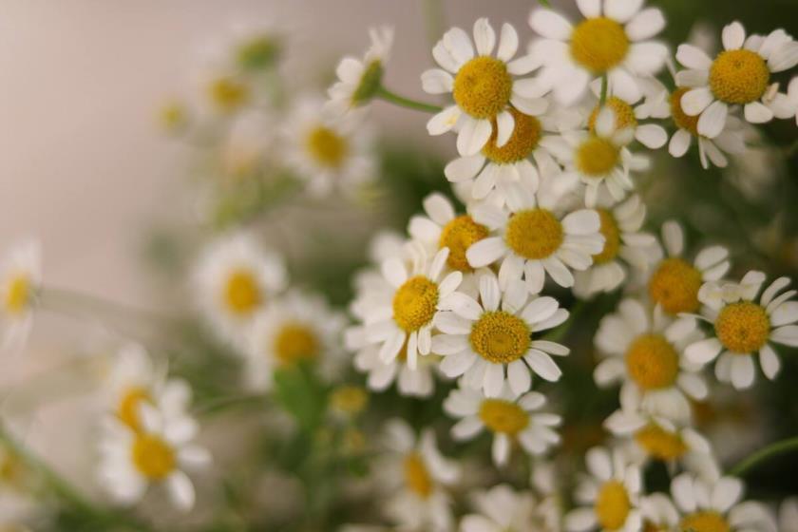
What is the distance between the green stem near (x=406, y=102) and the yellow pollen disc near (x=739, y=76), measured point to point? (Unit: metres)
0.052m
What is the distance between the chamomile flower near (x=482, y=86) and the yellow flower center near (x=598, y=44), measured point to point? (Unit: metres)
0.019m
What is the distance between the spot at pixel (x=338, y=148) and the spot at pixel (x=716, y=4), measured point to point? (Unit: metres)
0.085m
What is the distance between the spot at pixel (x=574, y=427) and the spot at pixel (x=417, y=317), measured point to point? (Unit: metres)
0.059m
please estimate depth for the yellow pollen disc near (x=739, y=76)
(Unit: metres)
Depth: 0.177m.
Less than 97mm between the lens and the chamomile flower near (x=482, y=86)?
no
